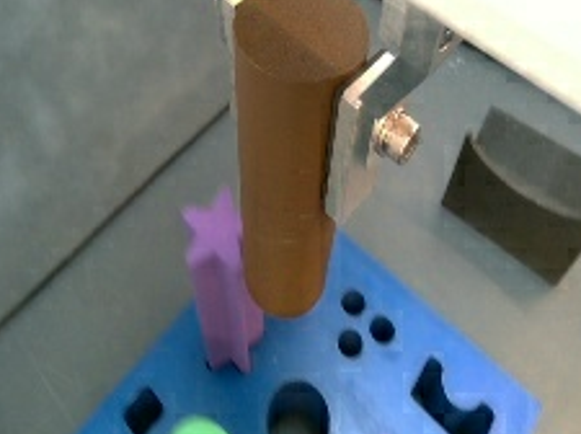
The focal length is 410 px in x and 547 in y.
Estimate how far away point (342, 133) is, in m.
0.121
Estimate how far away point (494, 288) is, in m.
0.378
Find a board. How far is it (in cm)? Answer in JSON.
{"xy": [504, 404], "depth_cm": 27.6}
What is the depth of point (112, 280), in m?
0.383
